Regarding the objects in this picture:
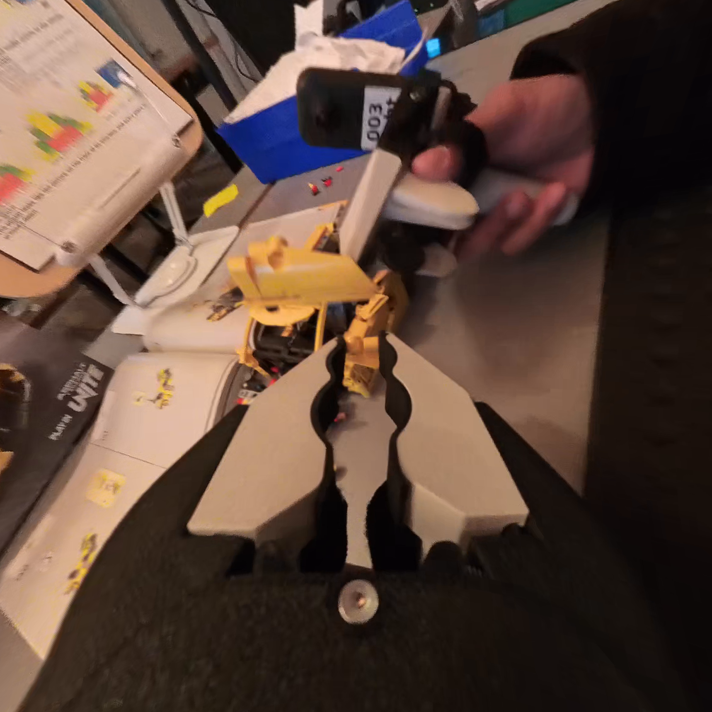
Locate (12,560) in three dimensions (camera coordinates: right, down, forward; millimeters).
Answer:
(-332, 199, 327)

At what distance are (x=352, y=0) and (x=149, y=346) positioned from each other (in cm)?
134.5

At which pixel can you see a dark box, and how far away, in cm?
(12, 424), 36.0 cm

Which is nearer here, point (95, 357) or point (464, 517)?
point (464, 517)

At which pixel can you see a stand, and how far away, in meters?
[55,122], 0.388 meters

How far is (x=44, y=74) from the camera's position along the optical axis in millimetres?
390

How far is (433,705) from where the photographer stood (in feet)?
0.13

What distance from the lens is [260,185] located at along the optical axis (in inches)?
25.38

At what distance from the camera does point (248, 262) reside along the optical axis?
146mm

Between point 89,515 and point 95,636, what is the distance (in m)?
0.36

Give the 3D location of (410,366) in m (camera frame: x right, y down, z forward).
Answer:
(0.018, 0.004, 0.111)

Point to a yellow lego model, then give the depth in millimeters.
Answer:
[304,282], 150 millimeters

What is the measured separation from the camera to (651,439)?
0.15 metres

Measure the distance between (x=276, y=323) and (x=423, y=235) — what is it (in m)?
0.12

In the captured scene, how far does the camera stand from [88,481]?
1.128 feet

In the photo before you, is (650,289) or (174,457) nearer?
(650,289)

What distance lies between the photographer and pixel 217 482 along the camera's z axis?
0.236 ft

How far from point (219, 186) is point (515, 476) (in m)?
3.46

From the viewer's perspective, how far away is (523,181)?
20.0 cm

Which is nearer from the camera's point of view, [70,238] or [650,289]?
[650,289]
